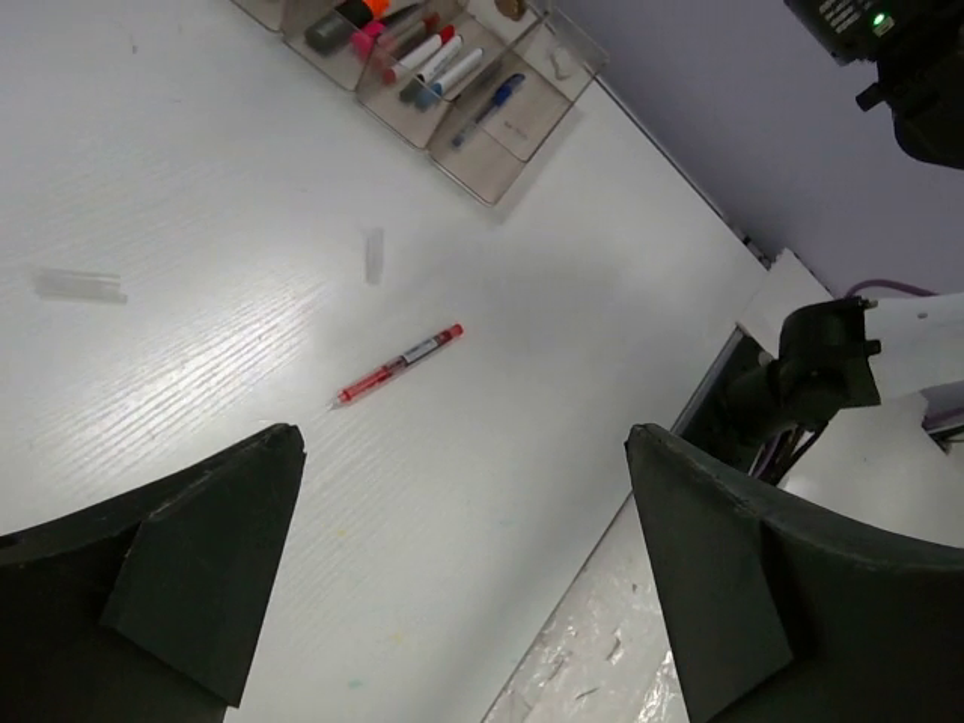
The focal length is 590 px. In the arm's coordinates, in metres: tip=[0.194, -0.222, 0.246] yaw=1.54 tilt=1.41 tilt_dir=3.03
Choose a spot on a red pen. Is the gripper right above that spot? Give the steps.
Red pen: pixel (386, 372)
Where the gripper would land: (298, 578)
Gap right in the picture ≈ 0.038 m
Gap up in the picture ≈ 0.138 m
Picture right, in the arm's axes = (cos(yaw), sin(yaw)) = (cos(1.54), sin(1.54)) = (0.031, 1.000)
Picture up, in the arm's axes = (-sin(yaw), cos(yaw)) = (-1.000, 0.031)
Move = gap right × picture right + gap up × picture up = 0.038 × (0.031, 1.000) + 0.138 × (-1.000, 0.031) = (-0.137, 0.042) m
Target = tip + move = (0.194, -0.222) + (-0.137, 0.042) = (0.057, -0.180) m
Length of the move = √((-0.137)² + 0.042²) = 0.143 m
Lined up (within 0.02 m)? 0.143 ≥ 0.02, so no
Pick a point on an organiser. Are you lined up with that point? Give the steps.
Organiser: pixel (484, 149)
Where the gripper would land: (298, 578)
Gap right in the picture ≈ 0.107 m
Gap up in the picture ≈ 0.380 m
Picture right, in the arm's axes = (cos(yaw), sin(yaw)) = (cos(1.54), sin(1.54)) = (0.031, 1.000)
Picture up, in the arm's axes = (-sin(yaw), cos(yaw)) = (-1.000, 0.031)
Move = gap right × picture right + gap up × picture up = 0.107 × (0.031, 1.000) + 0.380 × (-1.000, 0.031) = (-0.377, 0.119) m
Target = tip + move = (0.194, -0.222) + (-0.377, 0.119) = (-0.183, -0.103) m
Length of the move = √((-0.377)² + 0.119²) = 0.395 m
Lined up (within 0.02 m)? 0.395 ≥ 0.02, so no
